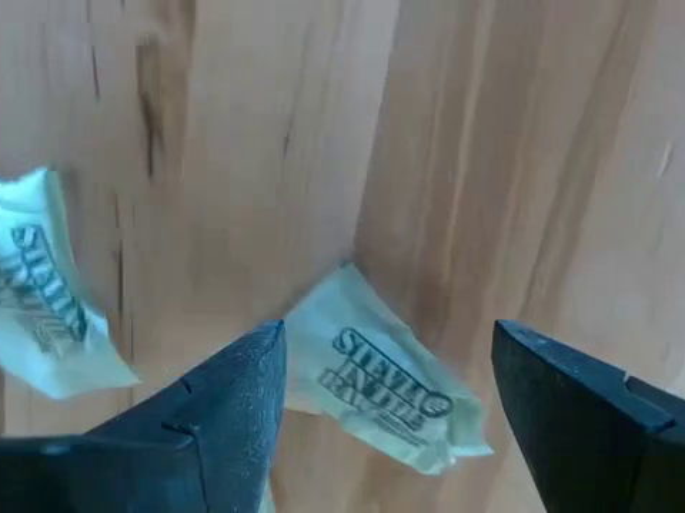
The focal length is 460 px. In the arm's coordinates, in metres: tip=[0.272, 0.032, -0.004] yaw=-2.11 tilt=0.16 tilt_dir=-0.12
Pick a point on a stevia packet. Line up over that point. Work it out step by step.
Stevia packet: at (378, 384)
Where the gripper would land: (396, 325)
Offset right in the image ≈ -0.005 m
Offset up in the image ≈ -0.016 m
Image right, in the arm's axes = (cos(yaw), sin(yaw)) = (cos(-2.11), sin(-2.11)) = (-0.513, -0.858)
Image up, in the arm's axes = (-sin(yaw), cos(yaw)) = (0.858, -0.513)
Move = offset right × image right + offset up × image up = -0.005 × (-0.513, -0.858) + (-0.016) × (0.858, -0.513) = (-0.011, 0.012) m
Goal = tip + move = (0.272, 0.032) + (-0.011, 0.012) = (0.261, 0.044) m
Length of the move = √((-0.011)² + 0.012²) = 0.016 m
Lined up before moving (within 0.02 m)? 0.016 < 0.02, so yes
